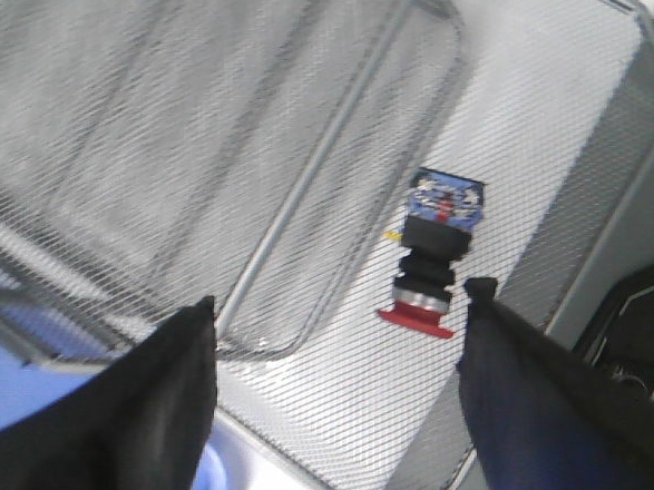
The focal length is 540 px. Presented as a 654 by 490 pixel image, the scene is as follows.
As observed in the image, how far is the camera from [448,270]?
0.257 m

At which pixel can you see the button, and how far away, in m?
[435,257], 0.255 m

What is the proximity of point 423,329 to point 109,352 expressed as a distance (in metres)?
0.148

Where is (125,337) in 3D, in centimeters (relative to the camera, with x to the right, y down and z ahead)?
(-10.2, 4.7, 28.5)

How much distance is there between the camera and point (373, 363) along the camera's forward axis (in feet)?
1.242

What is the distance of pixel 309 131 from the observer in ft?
1.255

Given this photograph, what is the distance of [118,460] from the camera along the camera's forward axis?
2.92 inches

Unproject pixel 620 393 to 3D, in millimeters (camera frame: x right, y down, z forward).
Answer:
(41, 21, 78)

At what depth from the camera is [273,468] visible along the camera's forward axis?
1.277ft

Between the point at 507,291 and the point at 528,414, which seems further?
the point at 507,291

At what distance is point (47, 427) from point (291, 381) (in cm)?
32.7

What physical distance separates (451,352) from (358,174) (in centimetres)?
13.6

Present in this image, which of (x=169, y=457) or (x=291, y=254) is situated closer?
(x=169, y=457)

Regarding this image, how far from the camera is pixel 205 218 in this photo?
1.293 ft

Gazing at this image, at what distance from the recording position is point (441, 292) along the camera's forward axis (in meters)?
0.256

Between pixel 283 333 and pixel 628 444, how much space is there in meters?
0.334

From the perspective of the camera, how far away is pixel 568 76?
14.11 inches

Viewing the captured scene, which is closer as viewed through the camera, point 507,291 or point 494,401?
point 494,401
